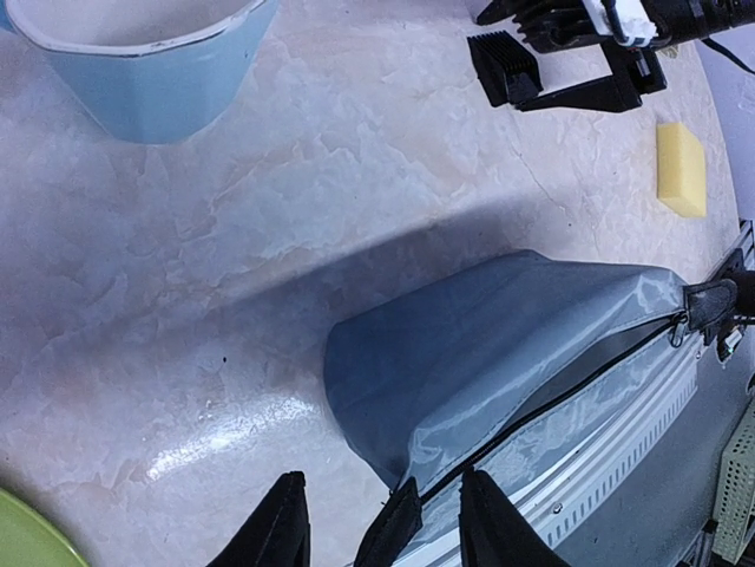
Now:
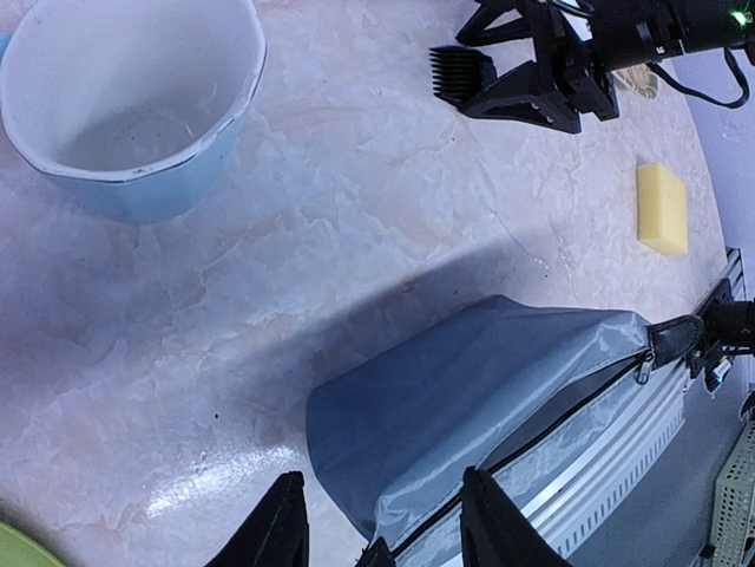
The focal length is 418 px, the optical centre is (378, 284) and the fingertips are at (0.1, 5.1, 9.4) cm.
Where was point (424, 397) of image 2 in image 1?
[457, 335]
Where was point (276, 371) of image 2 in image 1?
[291, 310]
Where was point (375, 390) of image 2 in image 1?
[403, 327]
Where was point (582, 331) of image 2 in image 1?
[622, 280]
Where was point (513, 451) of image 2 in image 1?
[550, 400]
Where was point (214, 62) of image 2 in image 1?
out of view
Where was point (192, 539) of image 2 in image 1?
[196, 498]
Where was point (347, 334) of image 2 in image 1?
[367, 272]
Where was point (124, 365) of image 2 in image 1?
[124, 303]
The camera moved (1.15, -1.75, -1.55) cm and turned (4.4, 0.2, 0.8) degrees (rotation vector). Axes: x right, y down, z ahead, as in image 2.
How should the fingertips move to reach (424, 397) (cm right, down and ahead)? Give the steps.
In image 1: (457, 335)
Lens distortion: small
Corrected for the turn = (457, 335) rotated by (-4.4, -0.2, -0.8) degrees = (457, 367)
Shift in x = 457 - 424 = 33 px
Pixels from centre = 457 - 378 = 79 px
Depth = (focal length × move right - pixels from centre × move ahead) / shift = (418 × 1.15 - 79 × (-1.55)) / 33 = (480.7 - (-122.45)) / 33 = 603.15 / 33 = 18.3 cm
Right of the camera ≈ 2.0 cm
Down from the camera ≈ 5.1 cm
Offset = (right, down, depth) - fingertips = (2.0, 5.1, 18.3) - (0.1, 5.1, 9.4) = (1.9, 0.0, 8.9) cm
Between the fingers? no
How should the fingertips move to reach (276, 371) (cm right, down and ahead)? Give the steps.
In image 1: (291, 310)
Lens distortion: too large to triangulate
Estimated depth ≈ 21.6 cm
Right of the camera ≈ -5.5 cm
Down from the camera ≈ 4.7 cm
Offset = (right, down, depth) - fingertips = (-5.5, 4.7, 21.6) - (0.1, 5.1, 9.4) = (-5.6, -0.4, 12.2) cm
Between the fingers? no
